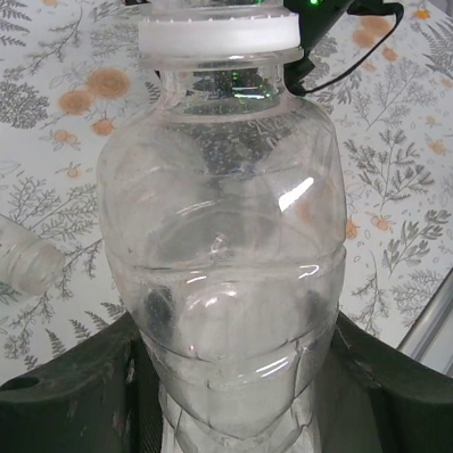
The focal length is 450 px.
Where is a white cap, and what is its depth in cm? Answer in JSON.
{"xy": [263, 32], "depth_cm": 7.6}
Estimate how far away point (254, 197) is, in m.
0.08
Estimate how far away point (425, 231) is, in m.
0.45
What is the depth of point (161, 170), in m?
0.08
